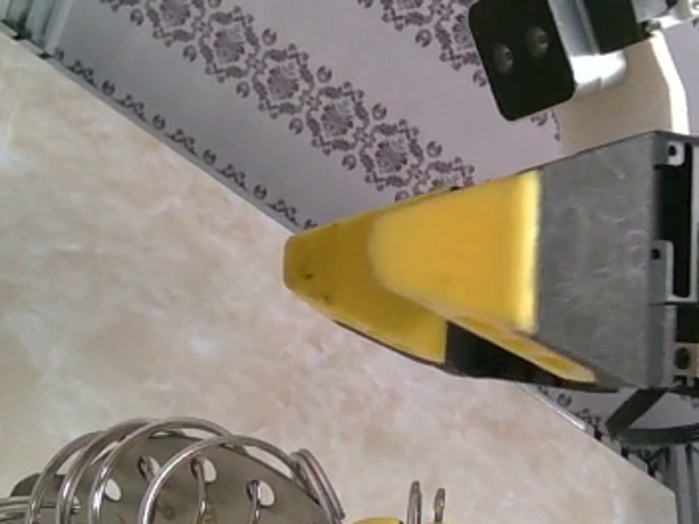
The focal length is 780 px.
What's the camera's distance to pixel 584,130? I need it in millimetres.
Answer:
Maybe 235mm.
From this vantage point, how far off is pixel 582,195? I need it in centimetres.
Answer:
16.5cm or so.
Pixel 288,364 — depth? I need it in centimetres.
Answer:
53.2cm.
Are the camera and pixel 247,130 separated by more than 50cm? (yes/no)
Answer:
Yes.
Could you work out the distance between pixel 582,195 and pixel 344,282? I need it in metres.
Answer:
roughly 0.081m
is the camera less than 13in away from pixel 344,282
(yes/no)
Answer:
Yes.
